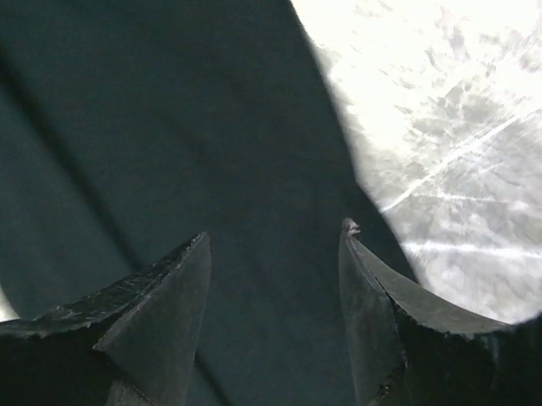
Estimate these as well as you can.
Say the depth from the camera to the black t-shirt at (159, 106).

Depth: 24.0 cm.

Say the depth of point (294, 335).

Depth: 26.3 cm.

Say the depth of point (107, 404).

Depth: 7.0 cm.

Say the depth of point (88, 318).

Depth: 7.4 cm.

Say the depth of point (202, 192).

Depth: 24.9 cm.

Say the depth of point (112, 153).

Depth: 25.7 cm.

